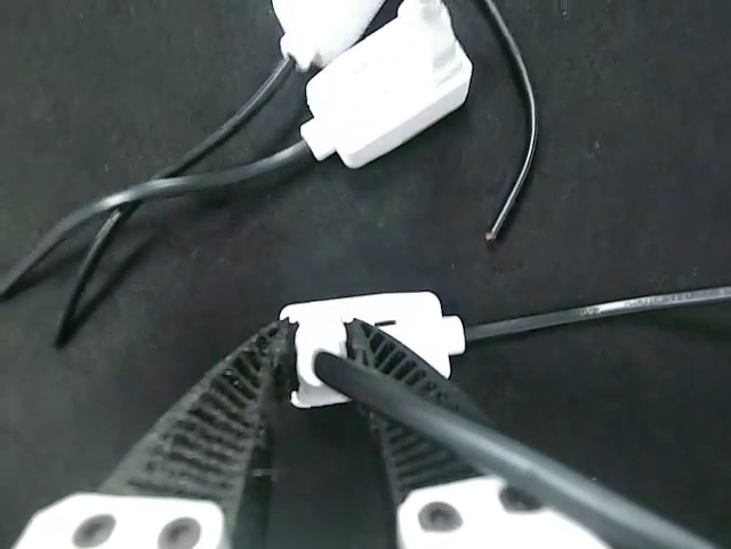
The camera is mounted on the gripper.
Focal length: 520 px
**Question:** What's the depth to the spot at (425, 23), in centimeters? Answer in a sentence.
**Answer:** The distance between the lens and the spot at (425, 23) is 14.6cm.

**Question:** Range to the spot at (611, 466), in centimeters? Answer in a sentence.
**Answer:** The range from the camera to the spot at (611, 466) is 16.0cm.

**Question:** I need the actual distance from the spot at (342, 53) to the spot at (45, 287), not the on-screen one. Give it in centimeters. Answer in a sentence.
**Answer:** Going straight from the spot at (342, 53) to the spot at (45, 287) covers 13.5cm.

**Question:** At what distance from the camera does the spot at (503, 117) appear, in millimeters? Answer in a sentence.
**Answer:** Along the camera's viewing axis, the spot at (503, 117) is 179mm out.

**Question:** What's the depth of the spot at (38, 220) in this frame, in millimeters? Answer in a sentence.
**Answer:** Along the camera's viewing axis, the spot at (38, 220) is 191mm out.

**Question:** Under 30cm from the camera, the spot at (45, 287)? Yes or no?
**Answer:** yes

